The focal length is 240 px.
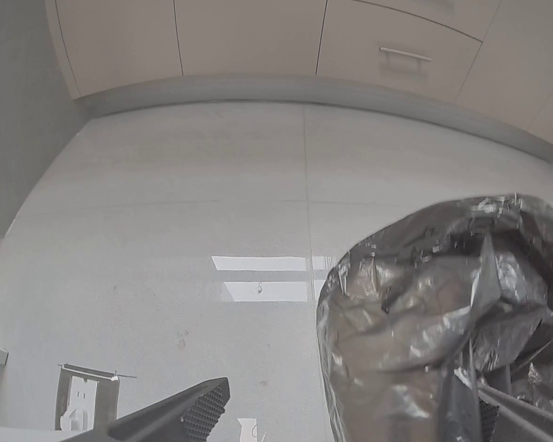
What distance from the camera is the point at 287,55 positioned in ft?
2.017

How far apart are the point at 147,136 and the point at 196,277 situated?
500 mm

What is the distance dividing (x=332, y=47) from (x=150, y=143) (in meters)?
0.534

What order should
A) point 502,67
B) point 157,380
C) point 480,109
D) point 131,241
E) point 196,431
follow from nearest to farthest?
point 196,431, point 157,380, point 131,241, point 502,67, point 480,109

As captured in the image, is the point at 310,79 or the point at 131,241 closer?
the point at 131,241

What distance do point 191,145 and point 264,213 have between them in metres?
0.304

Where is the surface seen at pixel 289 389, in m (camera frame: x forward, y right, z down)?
(0.258, 0.007, 0.209)

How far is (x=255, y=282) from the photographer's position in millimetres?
363

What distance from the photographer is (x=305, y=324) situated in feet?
1.032

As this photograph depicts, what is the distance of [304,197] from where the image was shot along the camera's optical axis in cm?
48.0

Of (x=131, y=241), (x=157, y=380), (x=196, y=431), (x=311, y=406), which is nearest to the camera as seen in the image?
(x=196, y=431)

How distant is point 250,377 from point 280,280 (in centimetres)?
14.7

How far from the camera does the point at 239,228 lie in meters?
0.433

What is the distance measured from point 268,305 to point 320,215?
19.7cm

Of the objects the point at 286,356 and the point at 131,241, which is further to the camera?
the point at 131,241

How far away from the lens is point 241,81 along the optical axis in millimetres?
703

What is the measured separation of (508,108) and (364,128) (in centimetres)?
55.2

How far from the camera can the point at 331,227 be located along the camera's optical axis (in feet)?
1.409

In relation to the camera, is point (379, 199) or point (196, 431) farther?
point (379, 199)

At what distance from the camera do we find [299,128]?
0.659 m

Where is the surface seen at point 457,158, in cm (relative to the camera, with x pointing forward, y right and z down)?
(60.6, 53.5, -21.7)

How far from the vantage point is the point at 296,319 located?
32.1 centimetres

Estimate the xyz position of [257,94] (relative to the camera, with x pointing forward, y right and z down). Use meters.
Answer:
(0.745, -0.072, -0.398)
